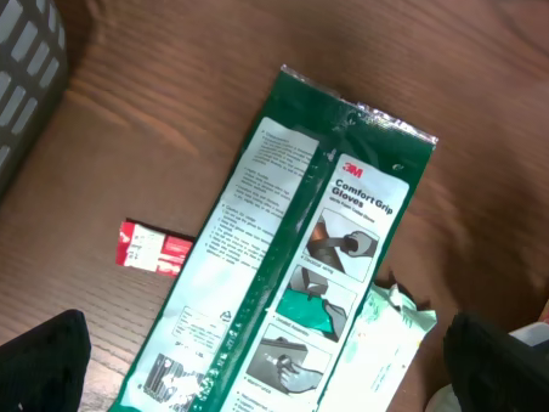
the small red packet at pixel (154, 247) distance to camera: 304 mm
hand lateral shift for the small red packet at pixel (154, 247): 84 mm to the left
the green glove package at pixel (298, 266) offset left or right: 26 mm to the right
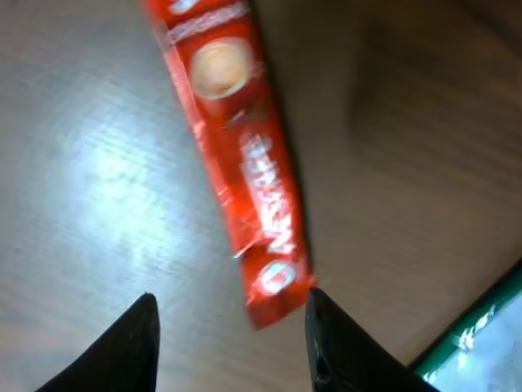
the red sachet at pixel (233, 146) distance to camera: 127 mm
hand lateral shift for the red sachet at pixel (233, 146): 3 mm to the right
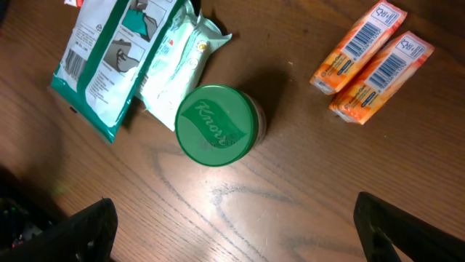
the green-lidded jar at pixel (216, 125) distance to camera: 183 mm
hand lateral shift for the green-lidded jar at pixel (216, 125): 12 mm to the left
